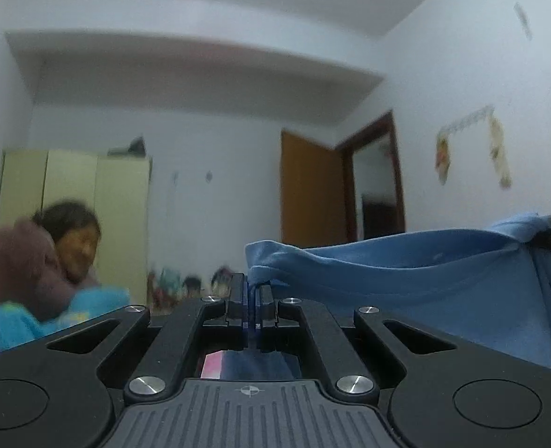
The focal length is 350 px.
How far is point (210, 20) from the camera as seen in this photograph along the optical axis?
1.943 meters

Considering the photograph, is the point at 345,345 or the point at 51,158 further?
the point at 51,158

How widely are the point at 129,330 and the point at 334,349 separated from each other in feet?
0.167

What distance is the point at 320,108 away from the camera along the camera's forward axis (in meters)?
2.925

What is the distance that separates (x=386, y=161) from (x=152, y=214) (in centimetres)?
183.1

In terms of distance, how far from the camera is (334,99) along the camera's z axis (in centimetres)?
296.8

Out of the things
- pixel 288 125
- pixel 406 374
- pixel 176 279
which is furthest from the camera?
pixel 288 125

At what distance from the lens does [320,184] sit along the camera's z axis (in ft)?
8.773

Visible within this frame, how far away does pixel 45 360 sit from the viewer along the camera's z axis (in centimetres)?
6.2

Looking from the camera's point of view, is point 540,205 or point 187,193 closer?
point 540,205

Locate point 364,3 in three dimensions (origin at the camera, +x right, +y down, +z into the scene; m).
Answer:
(0.619, -1.448, 1.957)

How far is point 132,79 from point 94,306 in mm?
2290

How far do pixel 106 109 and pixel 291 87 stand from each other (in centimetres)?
154.7

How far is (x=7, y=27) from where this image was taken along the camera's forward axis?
1502 millimetres

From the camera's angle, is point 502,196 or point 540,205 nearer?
point 540,205

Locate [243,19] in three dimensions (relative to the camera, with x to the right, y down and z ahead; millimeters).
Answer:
(-192, -1328, 2011)

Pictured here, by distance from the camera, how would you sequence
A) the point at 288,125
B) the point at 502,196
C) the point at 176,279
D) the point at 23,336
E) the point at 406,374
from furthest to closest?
1. the point at 288,125
2. the point at 176,279
3. the point at 502,196
4. the point at 23,336
5. the point at 406,374

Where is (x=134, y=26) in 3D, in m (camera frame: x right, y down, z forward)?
(-0.856, -1.217, 1.791)

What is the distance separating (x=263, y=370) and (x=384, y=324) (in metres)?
0.059

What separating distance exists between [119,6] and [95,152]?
110.4cm

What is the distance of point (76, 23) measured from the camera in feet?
5.476

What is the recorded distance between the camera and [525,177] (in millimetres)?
1288

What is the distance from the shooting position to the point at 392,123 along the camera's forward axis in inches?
88.45
